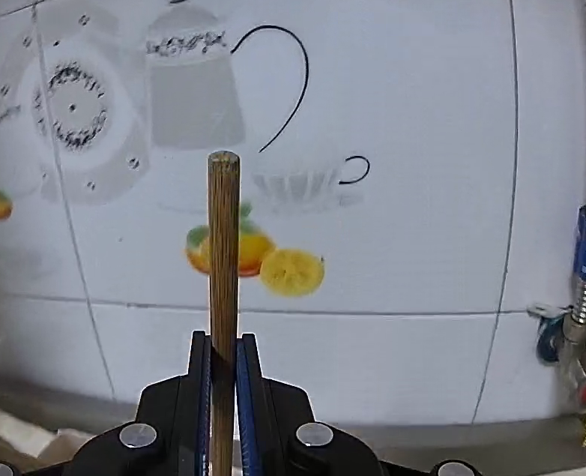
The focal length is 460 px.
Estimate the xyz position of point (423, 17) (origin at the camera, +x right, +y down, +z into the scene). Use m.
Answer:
(0.084, -0.132, 0.252)

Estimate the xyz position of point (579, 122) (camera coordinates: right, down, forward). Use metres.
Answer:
(0.195, -0.074, 0.259)

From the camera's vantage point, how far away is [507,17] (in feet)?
0.799

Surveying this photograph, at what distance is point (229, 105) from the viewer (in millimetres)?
288

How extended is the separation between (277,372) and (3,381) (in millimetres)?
306

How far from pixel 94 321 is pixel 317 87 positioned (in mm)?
269

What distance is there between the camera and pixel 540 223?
11.33 inches

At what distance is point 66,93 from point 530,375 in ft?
1.388

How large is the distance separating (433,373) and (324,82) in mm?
230

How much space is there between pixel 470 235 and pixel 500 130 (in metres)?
0.072

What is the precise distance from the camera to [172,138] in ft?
0.989

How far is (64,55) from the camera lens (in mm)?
287

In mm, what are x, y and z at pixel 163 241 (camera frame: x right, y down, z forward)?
(-95, 3, 332)

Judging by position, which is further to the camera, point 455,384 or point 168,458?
point 455,384

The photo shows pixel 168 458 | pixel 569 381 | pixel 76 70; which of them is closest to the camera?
pixel 168 458

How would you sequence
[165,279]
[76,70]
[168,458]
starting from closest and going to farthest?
1. [168,458]
2. [76,70]
3. [165,279]

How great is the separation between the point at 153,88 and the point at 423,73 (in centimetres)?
17.6

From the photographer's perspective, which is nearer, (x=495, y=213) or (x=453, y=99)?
(x=453, y=99)

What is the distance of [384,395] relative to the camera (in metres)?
0.356

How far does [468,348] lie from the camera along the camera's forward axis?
1.083 feet

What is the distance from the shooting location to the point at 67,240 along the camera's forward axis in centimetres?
34.4

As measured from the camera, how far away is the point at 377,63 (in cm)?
26.7

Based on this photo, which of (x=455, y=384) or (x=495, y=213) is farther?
(x=455, y=384)
